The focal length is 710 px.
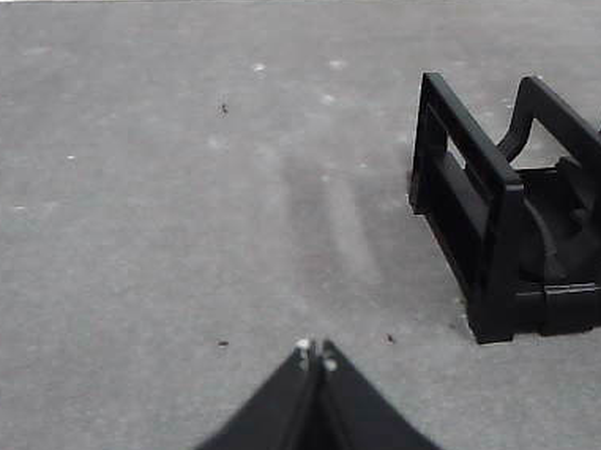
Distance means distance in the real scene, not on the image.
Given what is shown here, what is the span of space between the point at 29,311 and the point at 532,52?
1.530ft

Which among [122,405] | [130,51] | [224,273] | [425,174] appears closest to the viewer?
[122,405]

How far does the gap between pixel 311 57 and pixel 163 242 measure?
0.928 ft

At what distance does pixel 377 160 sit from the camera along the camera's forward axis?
0.45 metres

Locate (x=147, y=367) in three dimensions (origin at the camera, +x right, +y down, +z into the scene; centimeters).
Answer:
(-6.3, 5.8, 29.5)

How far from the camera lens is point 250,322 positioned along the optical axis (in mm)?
319

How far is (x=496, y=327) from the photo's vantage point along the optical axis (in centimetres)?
30.5

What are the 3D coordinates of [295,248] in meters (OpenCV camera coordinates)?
(-0.002, 0.012, 0.367)

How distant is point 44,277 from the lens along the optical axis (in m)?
0.35

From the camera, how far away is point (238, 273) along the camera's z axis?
34.8cm

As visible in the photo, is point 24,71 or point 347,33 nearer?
point 24,71

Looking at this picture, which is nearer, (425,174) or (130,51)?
(425,174)

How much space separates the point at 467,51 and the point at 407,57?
0.185 feet

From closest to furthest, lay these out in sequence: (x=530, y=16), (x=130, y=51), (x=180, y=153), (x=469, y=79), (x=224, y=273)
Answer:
(x=224, y=273), (x=180, y=153), (x=469, y=79), (x=130, y=51), (x=530, y=16)

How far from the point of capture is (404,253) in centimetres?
36.3

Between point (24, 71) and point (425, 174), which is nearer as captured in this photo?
point (425, 174)

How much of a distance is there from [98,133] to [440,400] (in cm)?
30.1

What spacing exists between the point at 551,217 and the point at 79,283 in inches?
9.51

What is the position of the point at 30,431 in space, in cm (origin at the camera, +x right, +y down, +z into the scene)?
(-9.9, 7.6, 26.8)

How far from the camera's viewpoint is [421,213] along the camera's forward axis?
393mm

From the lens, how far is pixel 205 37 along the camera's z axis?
639 millimetres

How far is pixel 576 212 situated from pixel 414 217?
0.277ft

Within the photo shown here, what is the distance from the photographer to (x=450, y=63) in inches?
23.14
